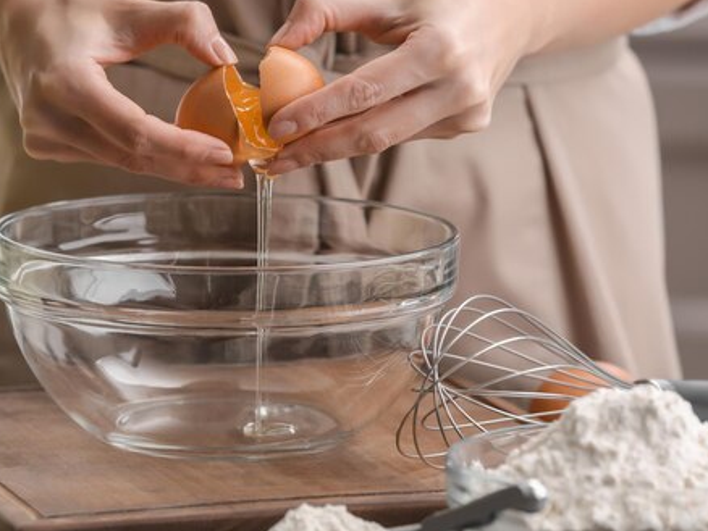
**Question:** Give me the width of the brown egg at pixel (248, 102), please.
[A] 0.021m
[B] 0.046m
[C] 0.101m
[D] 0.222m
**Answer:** B

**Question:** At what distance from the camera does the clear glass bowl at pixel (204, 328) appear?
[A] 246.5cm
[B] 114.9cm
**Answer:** B

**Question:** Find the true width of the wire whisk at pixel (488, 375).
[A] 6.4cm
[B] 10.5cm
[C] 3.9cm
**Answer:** A

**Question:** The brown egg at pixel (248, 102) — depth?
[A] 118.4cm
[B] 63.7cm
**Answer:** A

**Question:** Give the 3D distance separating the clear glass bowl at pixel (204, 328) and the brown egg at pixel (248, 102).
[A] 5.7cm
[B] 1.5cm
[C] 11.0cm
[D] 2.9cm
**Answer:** C

